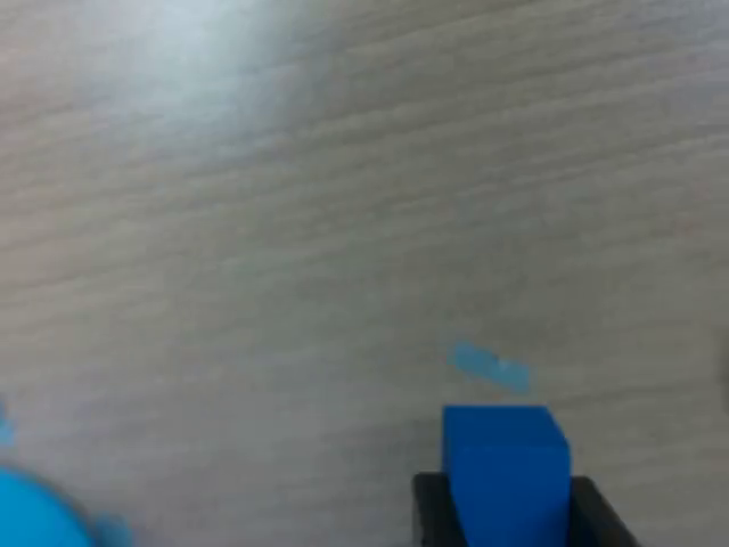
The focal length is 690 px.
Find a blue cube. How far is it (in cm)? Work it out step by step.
Pixel: (505, 452)
Edges: (449, 476), (570, 476)
Size in the image = 570 - 449 = 121 px
Physical size ≈ 2.4 cm
Distance = focal length × physical size / size in the image = 690 × 2.4 / 121 = 13.7 cm
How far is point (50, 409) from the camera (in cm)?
20.8
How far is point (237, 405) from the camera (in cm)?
20.4
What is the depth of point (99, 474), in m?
0.21
